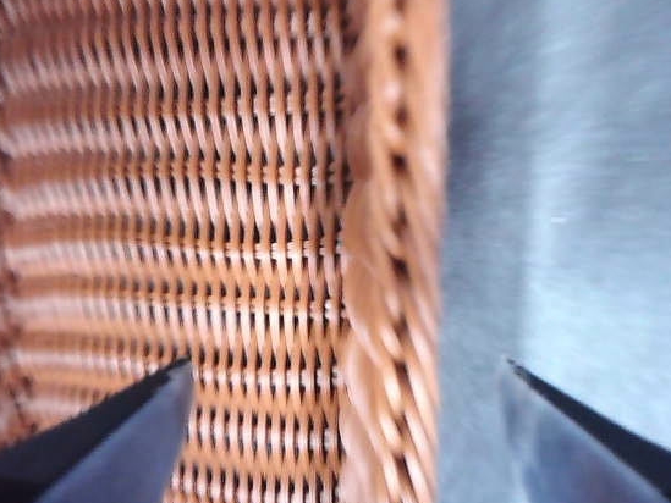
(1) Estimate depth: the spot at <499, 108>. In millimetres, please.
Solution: The camera is 160 mm from the spot at <499, 108>.
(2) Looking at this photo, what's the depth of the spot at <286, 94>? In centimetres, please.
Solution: Maybe 17.2 cm.
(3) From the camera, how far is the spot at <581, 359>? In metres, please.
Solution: 0.165 m, roughly.
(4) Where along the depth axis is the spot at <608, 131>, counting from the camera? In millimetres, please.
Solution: About 152 mm from the camera.
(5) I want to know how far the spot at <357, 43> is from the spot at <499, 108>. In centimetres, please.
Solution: Just about 4.5 cm.
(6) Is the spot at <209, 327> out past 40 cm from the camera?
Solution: Nope.
